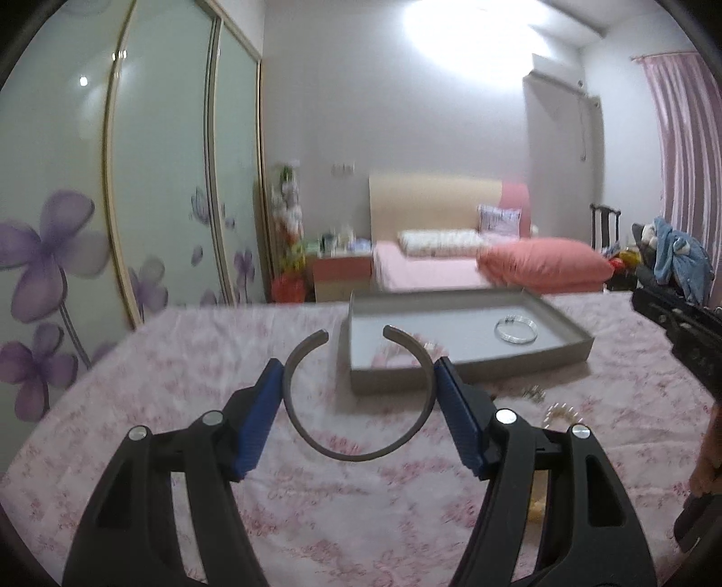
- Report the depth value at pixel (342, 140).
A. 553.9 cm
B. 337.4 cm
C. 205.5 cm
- C
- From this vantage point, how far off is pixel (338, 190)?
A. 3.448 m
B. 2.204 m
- B
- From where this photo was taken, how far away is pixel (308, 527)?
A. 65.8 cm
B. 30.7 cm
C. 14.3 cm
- C
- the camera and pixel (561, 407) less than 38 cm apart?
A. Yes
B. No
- A
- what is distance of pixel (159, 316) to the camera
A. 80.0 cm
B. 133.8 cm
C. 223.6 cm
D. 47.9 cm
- D
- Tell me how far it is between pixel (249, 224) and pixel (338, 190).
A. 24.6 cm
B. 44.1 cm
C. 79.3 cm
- C
